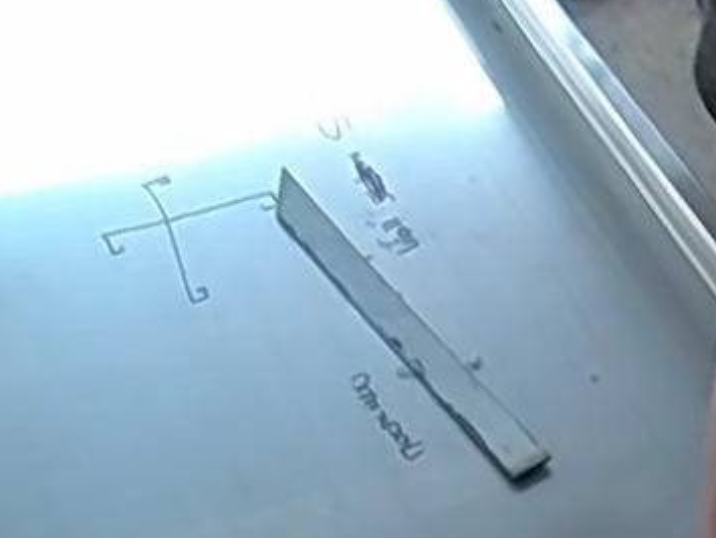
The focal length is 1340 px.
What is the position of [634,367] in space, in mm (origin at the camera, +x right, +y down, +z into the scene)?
(120, 43, 586)

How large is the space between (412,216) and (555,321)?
10.0 centimetres

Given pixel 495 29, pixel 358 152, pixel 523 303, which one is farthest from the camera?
pixel 495 29

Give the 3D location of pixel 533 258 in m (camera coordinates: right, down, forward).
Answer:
(0.084, -0.005, 0.647)

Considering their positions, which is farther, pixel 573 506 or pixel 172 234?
pixel 172 234

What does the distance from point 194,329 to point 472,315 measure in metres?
0.13

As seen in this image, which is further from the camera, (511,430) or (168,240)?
(168,240)

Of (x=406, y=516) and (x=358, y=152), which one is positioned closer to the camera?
(x=406, y=516)

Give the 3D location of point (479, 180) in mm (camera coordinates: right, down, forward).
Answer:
(61, -44, 676)

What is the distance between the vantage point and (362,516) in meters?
0.53

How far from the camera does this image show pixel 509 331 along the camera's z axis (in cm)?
60.5

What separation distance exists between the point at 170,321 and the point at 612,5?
5.933 feet

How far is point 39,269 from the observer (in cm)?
65.2

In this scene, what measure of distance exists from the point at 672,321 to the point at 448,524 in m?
0.17

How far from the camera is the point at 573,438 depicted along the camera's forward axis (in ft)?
1.83

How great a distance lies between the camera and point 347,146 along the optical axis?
2.348ft

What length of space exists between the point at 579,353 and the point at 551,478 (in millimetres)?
72

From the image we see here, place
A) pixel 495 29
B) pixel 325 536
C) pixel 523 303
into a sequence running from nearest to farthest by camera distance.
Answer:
1. pixel 325 536
2. pixel 523 303
3. pixel 495 29

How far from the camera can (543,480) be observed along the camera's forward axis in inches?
21.45

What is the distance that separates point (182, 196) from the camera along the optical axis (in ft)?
2.23

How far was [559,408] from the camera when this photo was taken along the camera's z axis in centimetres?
57.3

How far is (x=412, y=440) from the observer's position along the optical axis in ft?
1.84

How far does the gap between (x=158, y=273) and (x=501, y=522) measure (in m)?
0.22
